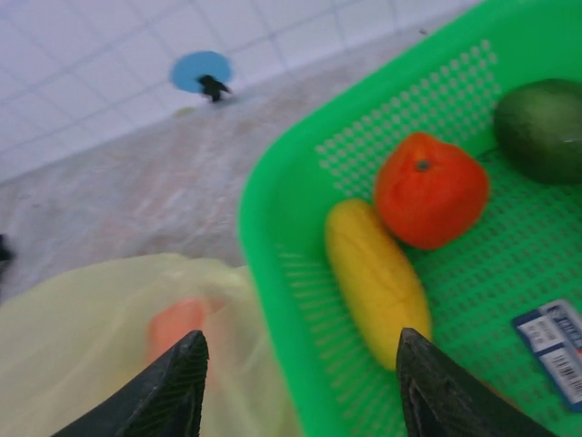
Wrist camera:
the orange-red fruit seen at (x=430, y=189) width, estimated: 0.07 m.
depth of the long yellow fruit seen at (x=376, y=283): 0.22 m.
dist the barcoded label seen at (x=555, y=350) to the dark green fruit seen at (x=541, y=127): 0.13 m.
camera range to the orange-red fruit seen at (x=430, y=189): 0.21 m.
